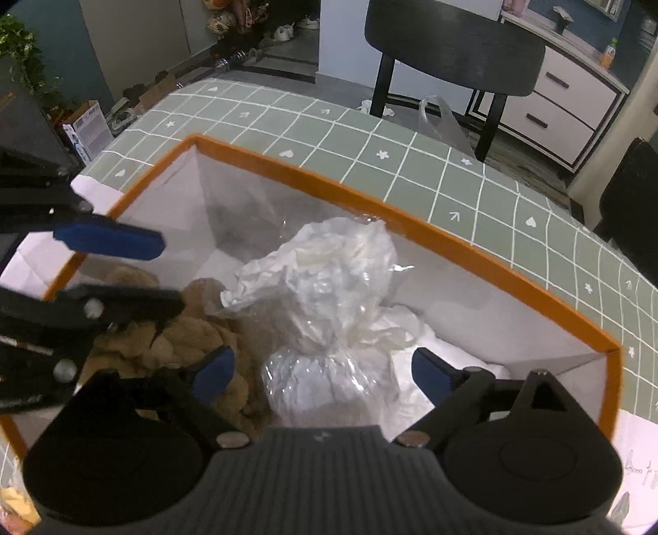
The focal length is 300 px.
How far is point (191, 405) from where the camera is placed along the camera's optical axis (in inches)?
2.81

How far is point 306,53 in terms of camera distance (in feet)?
6.490

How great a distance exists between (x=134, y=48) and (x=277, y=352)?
7.796 ft

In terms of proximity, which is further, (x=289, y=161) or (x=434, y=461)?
(x=289, y=161)

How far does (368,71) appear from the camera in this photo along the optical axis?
1.496 m

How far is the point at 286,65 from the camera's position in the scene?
185.8 centimetres

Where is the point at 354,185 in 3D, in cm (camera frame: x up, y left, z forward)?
(9.1, -3.0, 29.8)

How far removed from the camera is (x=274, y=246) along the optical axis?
0.219 m

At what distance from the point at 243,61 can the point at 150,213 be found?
239.1 cm

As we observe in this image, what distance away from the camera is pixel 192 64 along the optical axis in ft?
5.858

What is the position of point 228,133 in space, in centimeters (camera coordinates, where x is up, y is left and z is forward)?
(17.4, 11.8, 33.4)

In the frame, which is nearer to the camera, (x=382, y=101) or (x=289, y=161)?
(x=289, y=161)

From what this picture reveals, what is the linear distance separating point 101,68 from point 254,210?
2.147 metres

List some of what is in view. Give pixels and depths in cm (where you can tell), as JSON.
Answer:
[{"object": "clear plastic bag", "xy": [329, 296]}, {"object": "orange-rimmed white box", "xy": [411, 218], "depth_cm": 14.0}, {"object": "brown plush toy", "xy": [177, 342]}]

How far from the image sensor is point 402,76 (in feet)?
4.657

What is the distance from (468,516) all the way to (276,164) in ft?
0.533

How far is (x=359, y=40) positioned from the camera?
1335 mm

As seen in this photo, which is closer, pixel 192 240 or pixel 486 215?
pixel 192 240
